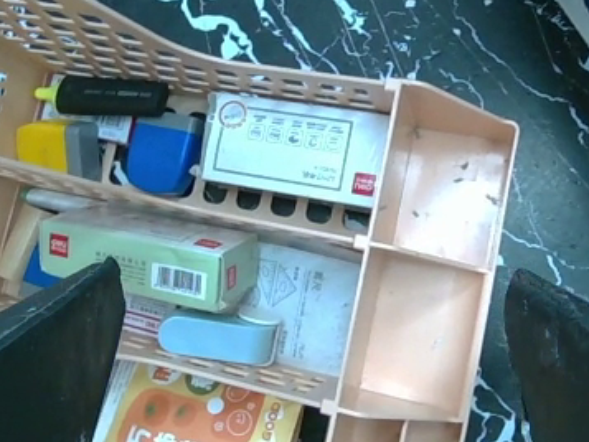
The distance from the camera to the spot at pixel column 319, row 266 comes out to 39.2 cm.
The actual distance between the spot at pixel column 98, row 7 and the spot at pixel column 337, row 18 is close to 17.9 cm.
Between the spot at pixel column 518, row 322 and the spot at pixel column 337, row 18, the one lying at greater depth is the spot at pixel column 337, row 18.
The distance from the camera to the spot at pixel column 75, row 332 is 12.4 cm.
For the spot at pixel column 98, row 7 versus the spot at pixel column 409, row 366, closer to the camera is the spot at pixel column 98, row 7.
